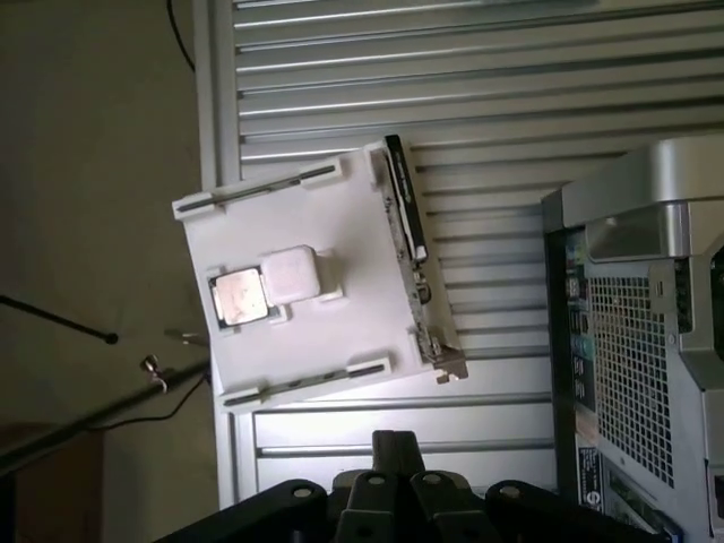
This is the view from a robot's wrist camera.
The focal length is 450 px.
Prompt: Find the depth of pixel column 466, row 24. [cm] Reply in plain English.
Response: The z-distance from the camera to pixel column 466, row 24 is 38.1 centimeters.

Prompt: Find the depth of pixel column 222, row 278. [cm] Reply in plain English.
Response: The z-distance from the camera to pixel column 222, row 278 is 37.4 centimeters.

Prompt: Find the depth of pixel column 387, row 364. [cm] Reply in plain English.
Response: The z-distance from the camera to pixel column 387, row 364 is 35.9 centimeters.

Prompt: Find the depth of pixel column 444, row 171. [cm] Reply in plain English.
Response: The z-distance from the camera to pixel column 444, row 171 is 38.4 centimeters.

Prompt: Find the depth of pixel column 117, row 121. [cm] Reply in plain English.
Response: The z-distance from the camera to pixel column 117, row 121 is 134.0 centimeters.

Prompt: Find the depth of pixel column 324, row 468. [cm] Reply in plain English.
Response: The z-distance from the camera to pixel column 324, row 468 is 38.8 centimeters.

